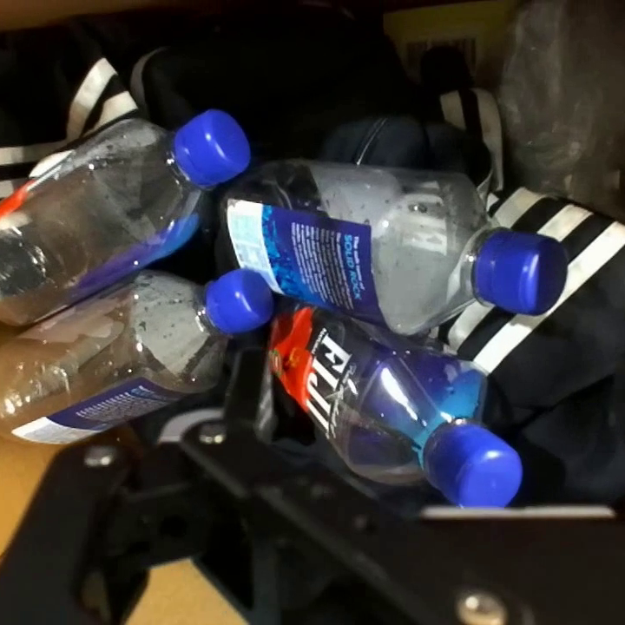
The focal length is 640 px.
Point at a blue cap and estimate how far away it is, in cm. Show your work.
Pixel: (209, 140)
Opposite edges: (193, 117), (228, 180)
Apparent size = √((228 - 193)² + (180 - 117)²) = 72 px
Real size ≈ 3.1 cm
Depth = focal length · real size / apparent size = 640 · 3.1 / 72 = 27.6 cm
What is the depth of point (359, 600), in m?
0.077
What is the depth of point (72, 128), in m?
0.371
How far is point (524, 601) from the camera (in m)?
0.073
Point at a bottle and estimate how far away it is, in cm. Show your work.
Pixel: (101, 215)
Opposite edges: (65, 154), (142, 267)
Apparent size = √((142 - 65)² + (267 - 154)²) = 137 px
Real size ≈ 6.3 cm
Depth = focal length · real size / apparent size = 640 · 6.3 / 137 = 29.4 cm
